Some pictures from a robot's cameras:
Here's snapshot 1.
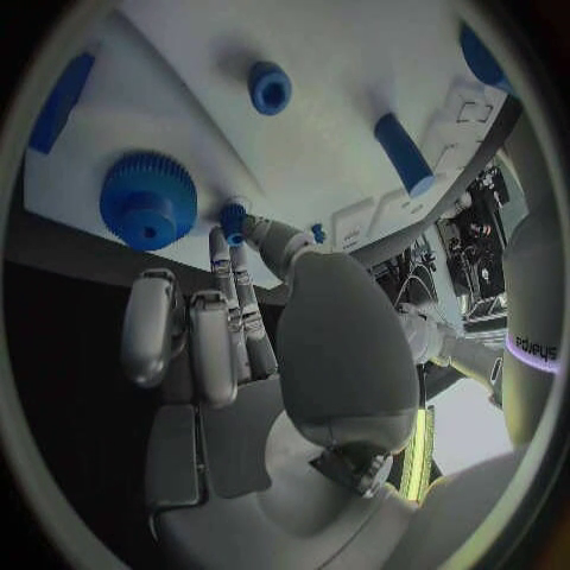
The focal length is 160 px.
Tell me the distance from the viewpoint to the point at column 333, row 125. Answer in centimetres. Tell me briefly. Around 6.6cm.
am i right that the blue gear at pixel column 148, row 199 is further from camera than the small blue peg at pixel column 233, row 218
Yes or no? no
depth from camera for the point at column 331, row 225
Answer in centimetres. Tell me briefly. Estimated at 18.4cm.
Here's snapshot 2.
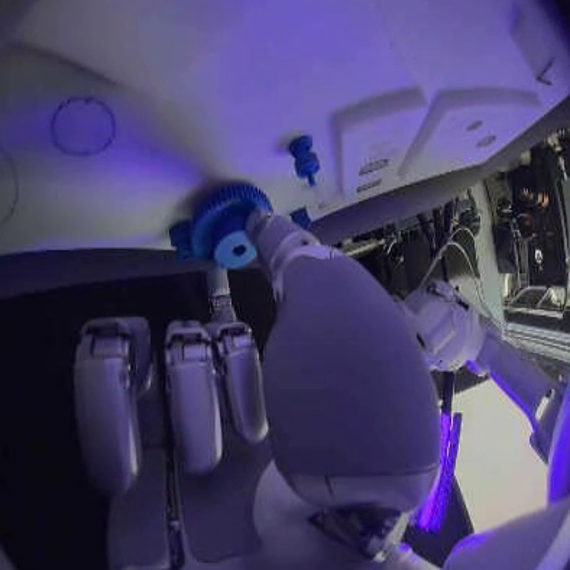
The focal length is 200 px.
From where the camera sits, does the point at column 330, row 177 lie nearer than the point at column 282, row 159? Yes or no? no
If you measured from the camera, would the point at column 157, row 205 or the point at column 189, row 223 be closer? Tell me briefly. It's the point at column 157, row 205.
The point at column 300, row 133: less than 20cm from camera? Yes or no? yes
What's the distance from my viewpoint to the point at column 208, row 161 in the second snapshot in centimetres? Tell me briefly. About 8.8cm.
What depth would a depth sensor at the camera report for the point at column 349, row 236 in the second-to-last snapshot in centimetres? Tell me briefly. About 21.9cm.
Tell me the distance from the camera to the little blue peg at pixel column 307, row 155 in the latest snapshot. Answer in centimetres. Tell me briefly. The depth is 10.0cm.
